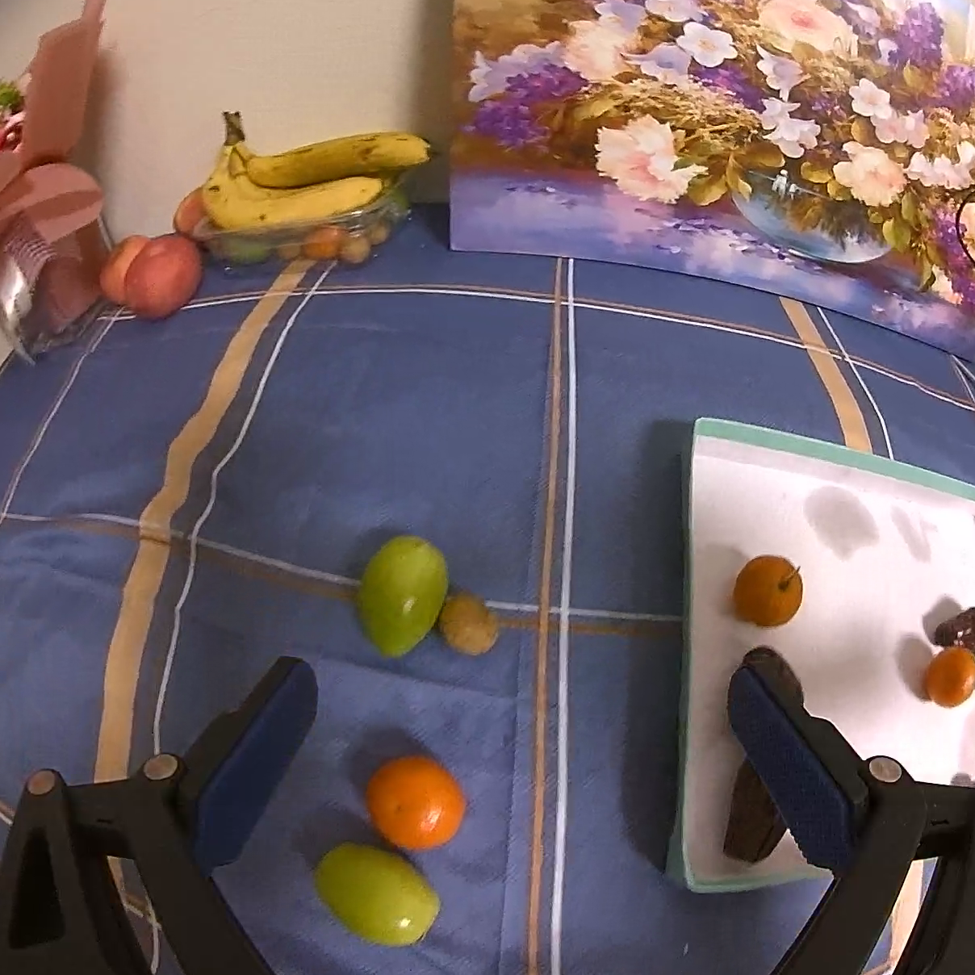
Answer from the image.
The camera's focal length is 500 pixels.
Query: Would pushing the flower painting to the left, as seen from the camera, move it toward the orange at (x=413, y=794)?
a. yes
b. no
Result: a. yes
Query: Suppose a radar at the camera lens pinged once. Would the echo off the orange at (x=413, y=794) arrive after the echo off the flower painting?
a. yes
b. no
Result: b. no
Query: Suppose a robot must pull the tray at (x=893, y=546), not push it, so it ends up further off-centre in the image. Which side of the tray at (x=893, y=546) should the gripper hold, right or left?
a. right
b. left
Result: a. right
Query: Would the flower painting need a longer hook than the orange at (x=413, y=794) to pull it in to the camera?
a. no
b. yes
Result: b. yes
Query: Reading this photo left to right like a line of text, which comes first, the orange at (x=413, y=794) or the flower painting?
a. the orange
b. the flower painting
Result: a. the orange
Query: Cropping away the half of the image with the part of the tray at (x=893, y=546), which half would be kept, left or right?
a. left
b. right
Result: a. left
